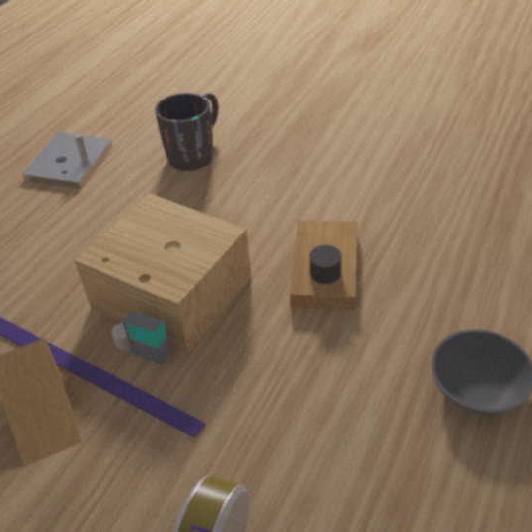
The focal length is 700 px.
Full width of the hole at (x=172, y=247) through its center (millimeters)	18 mm
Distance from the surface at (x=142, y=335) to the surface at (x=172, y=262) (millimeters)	81 mm
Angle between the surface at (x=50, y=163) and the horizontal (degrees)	1°
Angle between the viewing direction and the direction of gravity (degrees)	46°
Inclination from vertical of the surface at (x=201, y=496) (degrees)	78°
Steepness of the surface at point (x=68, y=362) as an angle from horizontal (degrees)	1°
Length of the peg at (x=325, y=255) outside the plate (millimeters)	26 mm
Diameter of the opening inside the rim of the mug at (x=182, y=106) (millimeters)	65 mm
